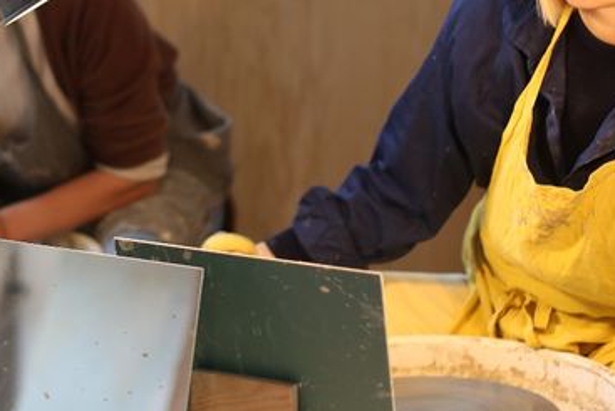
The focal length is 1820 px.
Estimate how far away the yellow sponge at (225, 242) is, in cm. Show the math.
Edges: (201, 242), (257, 248)
Physical size ≈ 6.3 cm
Size in pixels = √((257 − 201)² + (248 − 242)²) = 56 px
Distance = focal length × physical size / size in pixels = 1820 × 6.3 / 56 = 204.8 cm
